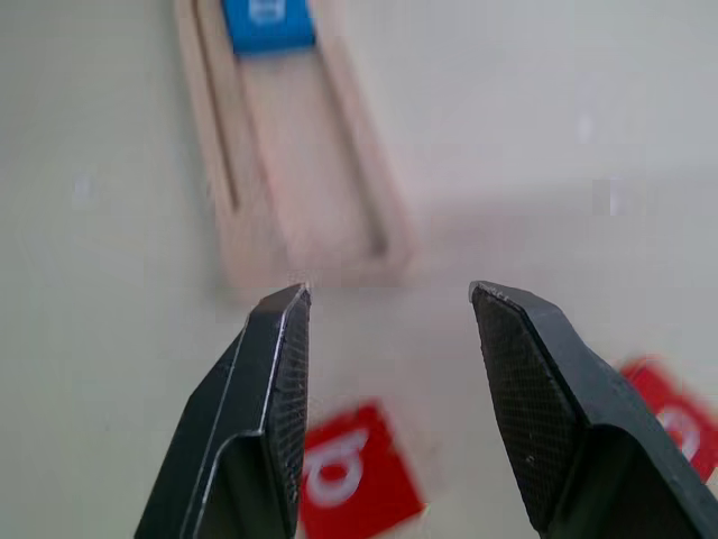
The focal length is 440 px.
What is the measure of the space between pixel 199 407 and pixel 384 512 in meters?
0.069

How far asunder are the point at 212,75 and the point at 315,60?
0.039 m

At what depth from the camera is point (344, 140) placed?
15.9 cm

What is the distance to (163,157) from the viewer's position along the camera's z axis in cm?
15.4

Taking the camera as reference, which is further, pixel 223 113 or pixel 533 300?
pixel 223 113

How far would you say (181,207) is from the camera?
0.147m

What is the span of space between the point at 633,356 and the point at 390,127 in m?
0.113

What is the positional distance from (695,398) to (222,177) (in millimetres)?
162

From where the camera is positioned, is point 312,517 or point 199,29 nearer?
point 312,517

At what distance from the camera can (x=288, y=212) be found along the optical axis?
14.6cm

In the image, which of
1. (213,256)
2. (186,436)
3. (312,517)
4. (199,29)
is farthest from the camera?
(199,29)

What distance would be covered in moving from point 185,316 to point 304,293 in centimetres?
4.7

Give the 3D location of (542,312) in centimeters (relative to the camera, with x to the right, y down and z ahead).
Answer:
(3.2, 0.7, 7.5)

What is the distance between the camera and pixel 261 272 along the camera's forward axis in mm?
137

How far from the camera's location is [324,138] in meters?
0.158

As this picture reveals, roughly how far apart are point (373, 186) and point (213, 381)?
0.098 metres

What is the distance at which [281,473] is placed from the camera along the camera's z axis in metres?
0.064

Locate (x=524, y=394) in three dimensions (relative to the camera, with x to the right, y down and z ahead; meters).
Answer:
(0.029, 0.021, 0.073)

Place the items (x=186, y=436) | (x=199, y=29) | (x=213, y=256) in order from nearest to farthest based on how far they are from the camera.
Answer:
(x=186, y=436) < (x=213, y=256) < (x=199, y=29)

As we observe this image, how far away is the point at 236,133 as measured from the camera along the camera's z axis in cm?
15.4

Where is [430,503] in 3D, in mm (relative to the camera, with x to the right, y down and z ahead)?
(20, 60, 111)

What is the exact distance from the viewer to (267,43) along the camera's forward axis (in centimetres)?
16.6

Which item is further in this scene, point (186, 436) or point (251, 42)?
point (251, 42)
